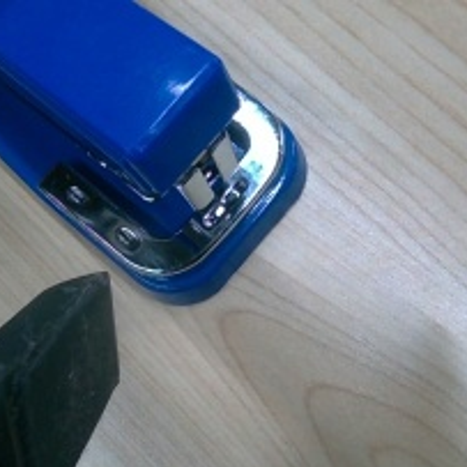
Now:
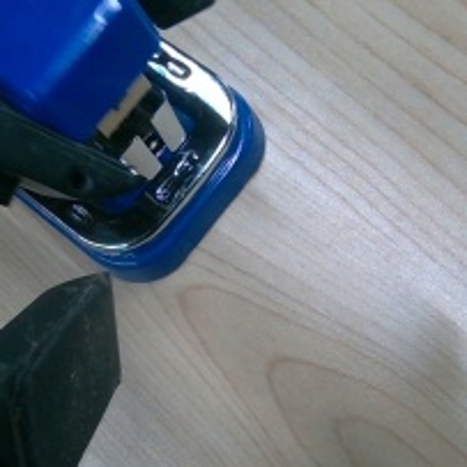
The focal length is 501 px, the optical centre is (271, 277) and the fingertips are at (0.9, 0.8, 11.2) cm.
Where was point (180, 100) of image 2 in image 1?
[232, 131]
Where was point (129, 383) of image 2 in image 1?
[166, 403]
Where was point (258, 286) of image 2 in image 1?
[297, 312]
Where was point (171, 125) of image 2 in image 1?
[227, 157]
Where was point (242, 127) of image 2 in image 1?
[287, 156]
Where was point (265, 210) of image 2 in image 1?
[306, 238]
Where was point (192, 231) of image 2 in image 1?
[234, 256]
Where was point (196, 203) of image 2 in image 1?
[241, 230]
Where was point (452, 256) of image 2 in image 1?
out of view
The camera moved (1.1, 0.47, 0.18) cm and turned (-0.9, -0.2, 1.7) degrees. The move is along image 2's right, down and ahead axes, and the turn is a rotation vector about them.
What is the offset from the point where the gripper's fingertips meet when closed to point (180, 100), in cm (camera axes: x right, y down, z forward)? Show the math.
In image 1: (232, 131)
Lens distortion: small
Corrected for the turn = (232, 131) rotated by (0.9, 0.2, -1.7) degrees = (229, 124)
Shift in x = 229 - 180 = 49 px
Pixels from centre = 229 - 271 = -42 px
Depth = (focal length · move right - pixels from centre · move ahead) / shift = (501 · 1.1 - (-42) · 0.18) / 49 = (551.1 - (-7.56)) / 49 = 558.66 / 49 = 11.4 cm
Right of the camera = (x - centre x) · depth / focal length = (180 - 271) · 11.4 / 501 = -2.1 cm
Down from the camera = (y - centre y) · depth / focal length = (100 - 277) · 11.4 / 501 = -4.0 cm
Offset = (right, down, depth) - fingertips = (-2.1, -4.0, 11.4) - (0.9, 0.8, 11.2) = (-3.0, -4.8, 0.2) cm
If I closed now, would that point be between the fingertips? no
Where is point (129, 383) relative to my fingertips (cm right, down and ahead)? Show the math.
In image 1: (166, 403)
Lens distortion: small
Corrected for the turn = (166, 403) rotated by (0.9, 0.2, -1.7) degrees = (172, 398)
Shift in x = 172 - 129 = 43 px
Pixels from centre = 172 - 271 = -99 px
Depth = (focal length · move right - pixels from centre · move ahead) / shift = (501 · 1.1 - (-99) · 0.18) / 43 = (551.1 - (-17.82)) / 43 = 568.92 / 43 = 13.2 cm
Right of the camera = (x - centre x) · depth / focal length = (129 - 271) · 13.2 / 501 = -3.7 cm
Down from the camera = (y - centre y) · depth / focal length = (383 - 277) · 13.2 / 501 = 2.8 cm
Offset = (right, down, depth) - fingertips = (-3.7, 2.8, 13.2) - (0.9, 0.8, 11.2) = (-4.6, 2.0, 2.0) cm
If I closed now, would that point be between the fingertips? no
